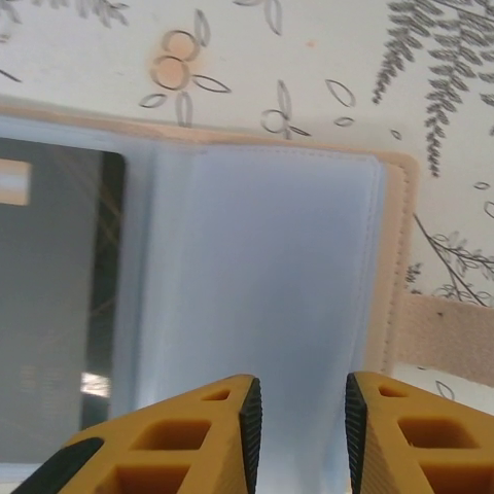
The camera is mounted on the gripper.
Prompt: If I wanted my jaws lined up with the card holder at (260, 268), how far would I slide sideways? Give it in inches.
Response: 0.5 left

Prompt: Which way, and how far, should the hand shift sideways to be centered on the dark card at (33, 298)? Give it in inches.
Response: 2.9 left

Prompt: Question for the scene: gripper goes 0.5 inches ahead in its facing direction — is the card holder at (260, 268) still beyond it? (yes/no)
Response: Yes.

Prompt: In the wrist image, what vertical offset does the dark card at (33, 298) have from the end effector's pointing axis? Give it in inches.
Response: 0.4 up

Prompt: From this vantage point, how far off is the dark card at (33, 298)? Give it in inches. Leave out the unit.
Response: 4.3

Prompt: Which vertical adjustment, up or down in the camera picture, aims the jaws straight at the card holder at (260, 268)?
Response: up

